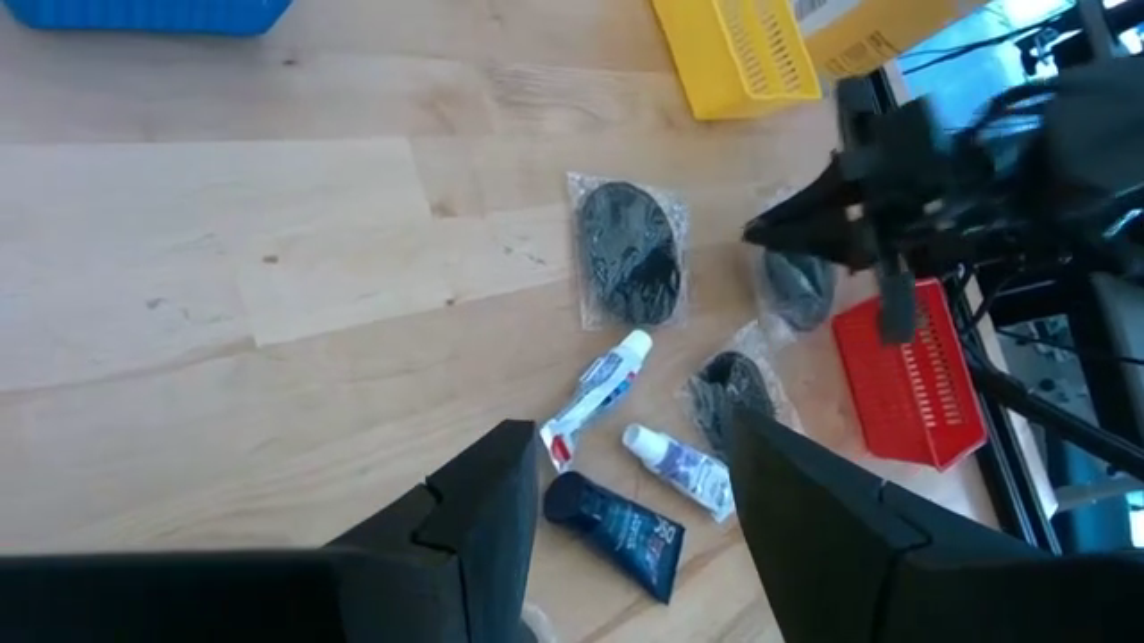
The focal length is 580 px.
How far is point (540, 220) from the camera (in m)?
0.347
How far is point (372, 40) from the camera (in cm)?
30.7
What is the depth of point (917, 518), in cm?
6.4
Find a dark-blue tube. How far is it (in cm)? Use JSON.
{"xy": [626, 529], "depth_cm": 30.4}
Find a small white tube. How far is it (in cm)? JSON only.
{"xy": [685, 467], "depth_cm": 34.2}
